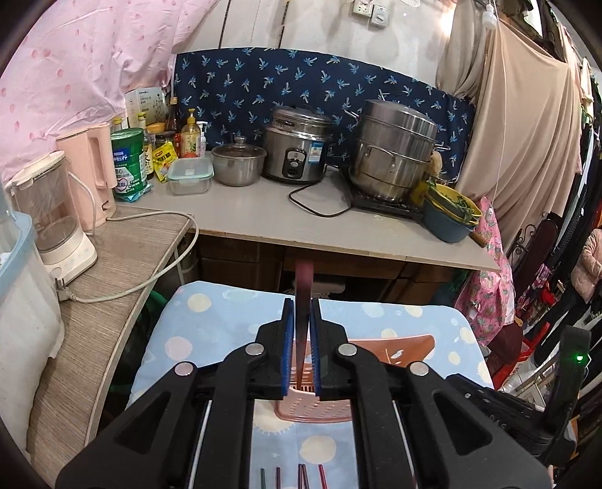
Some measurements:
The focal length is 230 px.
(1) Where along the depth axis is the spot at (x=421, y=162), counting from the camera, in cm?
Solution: 65.8
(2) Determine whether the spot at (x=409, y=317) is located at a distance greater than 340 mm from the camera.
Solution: yes
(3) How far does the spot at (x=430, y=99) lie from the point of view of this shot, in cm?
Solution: 80.7
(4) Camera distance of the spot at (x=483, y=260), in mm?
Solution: 666
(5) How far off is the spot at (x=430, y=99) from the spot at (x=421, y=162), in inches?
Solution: 19.1
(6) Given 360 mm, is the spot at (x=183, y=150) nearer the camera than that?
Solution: no
